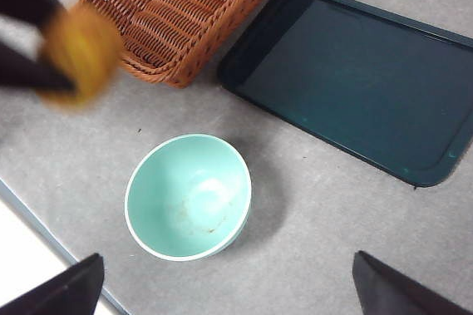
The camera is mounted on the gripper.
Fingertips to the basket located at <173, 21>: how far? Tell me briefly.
About 43.5 cm from the basket located at <173, 21>.
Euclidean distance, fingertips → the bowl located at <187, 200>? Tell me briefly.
27.4 cm away.
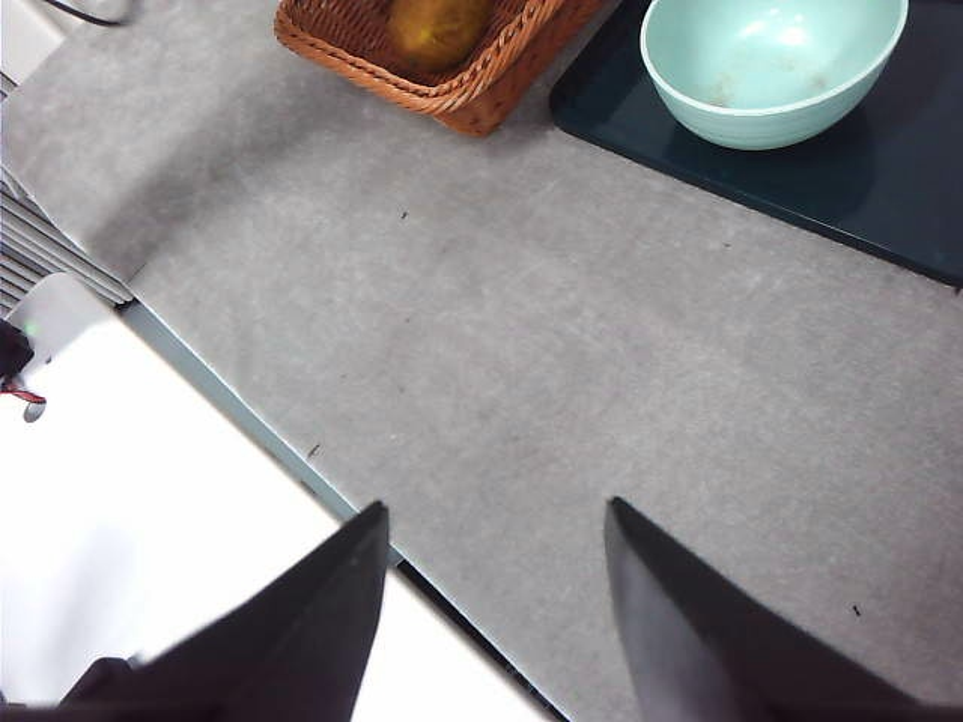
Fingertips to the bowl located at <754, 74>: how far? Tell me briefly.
About 35.3 cm from the bowl located at <754, 74>.
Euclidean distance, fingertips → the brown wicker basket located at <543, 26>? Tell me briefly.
35.4 cm away.
